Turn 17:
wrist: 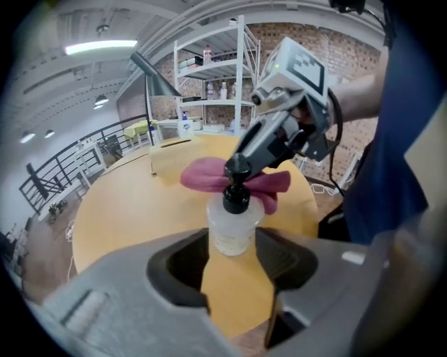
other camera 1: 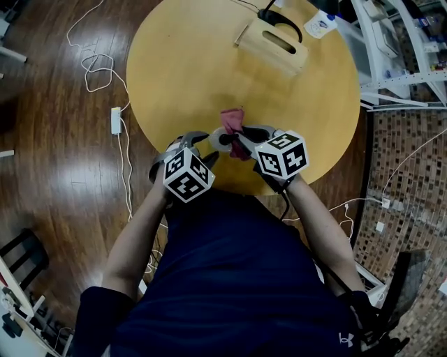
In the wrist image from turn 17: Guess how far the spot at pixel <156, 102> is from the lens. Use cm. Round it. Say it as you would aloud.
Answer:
Two hundred twenty-five centimetres
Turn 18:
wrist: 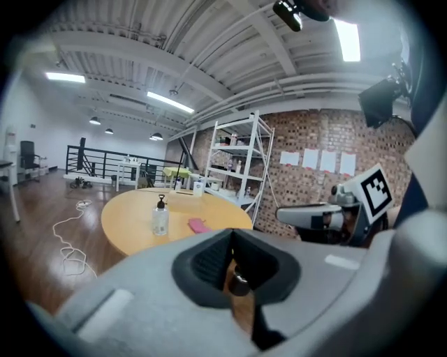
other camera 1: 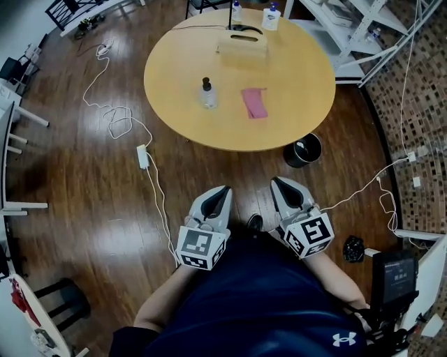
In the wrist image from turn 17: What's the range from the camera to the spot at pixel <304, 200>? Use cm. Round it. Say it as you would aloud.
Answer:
Twenty-eight centimetres
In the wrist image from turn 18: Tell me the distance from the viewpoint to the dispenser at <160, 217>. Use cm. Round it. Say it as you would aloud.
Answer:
Thirty-four centimetres
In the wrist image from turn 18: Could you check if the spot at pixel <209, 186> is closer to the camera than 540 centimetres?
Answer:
Yep
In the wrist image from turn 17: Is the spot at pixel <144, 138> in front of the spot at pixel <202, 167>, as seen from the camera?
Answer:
Nope
